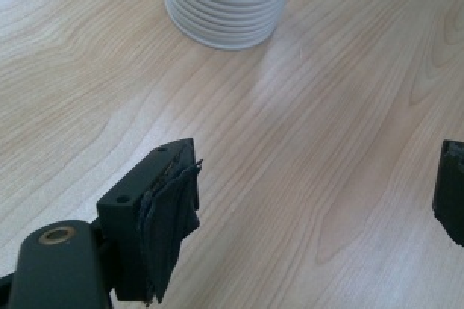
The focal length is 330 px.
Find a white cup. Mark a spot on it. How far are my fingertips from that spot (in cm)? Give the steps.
Where the fingertips would meet: at (311, 176), depth ≈ 11.4 cm
White cup: at (223, 6), depth ≈ 17.0 cm
Ahead = object depth − fingertip depth = 17.0 − 11.4 = 5.6 cm
Right of the fingertips ≈ -4.1 cm
Down from the fingertips ≈ -8.4 cm
Total distance = √(ahead² + right² + down²) = √(5.6² + (-4.1)² + (-8.4)²) = 10.9 cm
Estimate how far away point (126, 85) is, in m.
0.175
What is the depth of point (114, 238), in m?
0.063
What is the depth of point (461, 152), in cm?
8.0
